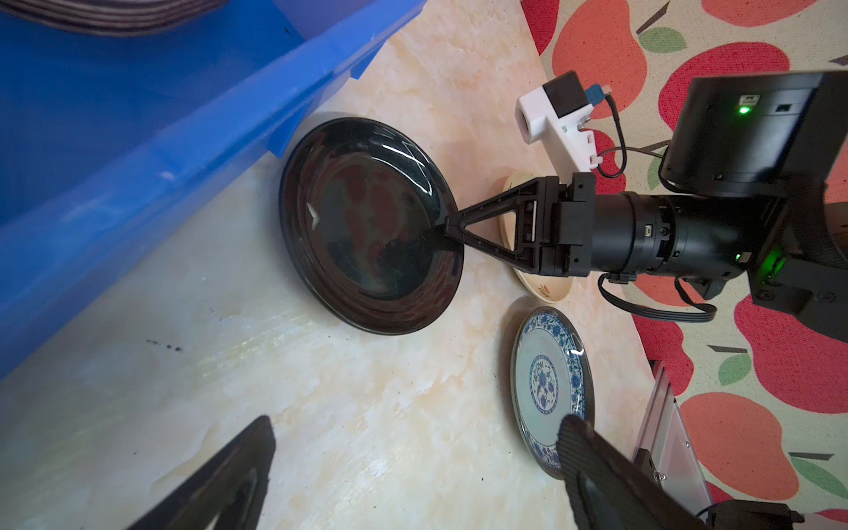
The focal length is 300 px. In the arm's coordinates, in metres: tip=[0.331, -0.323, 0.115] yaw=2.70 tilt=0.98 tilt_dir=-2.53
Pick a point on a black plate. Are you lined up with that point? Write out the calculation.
Black plate: at (366, 199)
Where the gripper would land if lowered vertically: (308, 405)
Gap right in the image ≈ 0.025 m
Gap up in the image ≈ 0.130 m
Image right, in the arm's axes = (cos(yaw), sin(yaw)) = (cos(2.70), sin(2.70)) = (-0.904, 0.427)
Image up, in the arm's axes = (-sin(yaw), cos(yaw)) = (-0.427, -0.904)
Move = gap right × image right + gap up × image up = 0.025 × (-0.904, 0.427) + 0.130 × (-0.427, -0.904) = (-0.078, -0.107) m
New position = tip + move = (0.331, -0.323) + (-0.078, -0.107) = (0.253, -0.430) m
Distance to move = √((-0.078)² + (-0.107)²) = 0.132 m
Lined up (within 0.02 m)? 0.132 ≥ 0.02, so no
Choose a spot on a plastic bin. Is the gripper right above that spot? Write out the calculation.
Plastic bin: at (137, 122)
Where the gripper would land if lowered vertically: (308, 405)
Gap right in the image ≈ -0.103 m
Gap up in the image ≈ 0.127 m
Image right, in the arm's axes = (cos(yaw), sin(yaw)) = (cos(2.70), sin(2.70)) = (-0.904, 0.427)
Image up, in the arm's axes = (-sin(yaw), cos(yaw)) = (-0.427, -0.904)
Move = gap right × image right + gap up × image up = -0.103 × (-0.904, 0.427) + 0.127 × (-0.427, -0.904) = (0.039, -0.159) m
New position = tip + move = (0.331, -0.323) + (0.039, -0.159) = (0.370, -0.482) m
Distance to move = √(0.039² + (-0.159)²) = 0.164 m
Lined up (within 0.02 m)? 0.164 ≥ 0.02, so no
